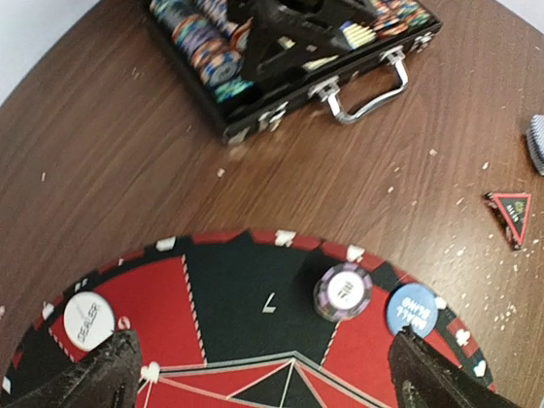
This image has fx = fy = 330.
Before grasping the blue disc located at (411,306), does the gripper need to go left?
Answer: Nope.
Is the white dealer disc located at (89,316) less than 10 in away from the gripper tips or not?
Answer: Yep.
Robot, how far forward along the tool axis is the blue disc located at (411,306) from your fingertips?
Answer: 11.3 cm.
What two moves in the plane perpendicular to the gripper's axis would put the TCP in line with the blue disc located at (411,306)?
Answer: 12.0 cm to the right and 10.4 cm down.
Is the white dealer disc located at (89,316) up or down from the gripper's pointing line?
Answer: Down.
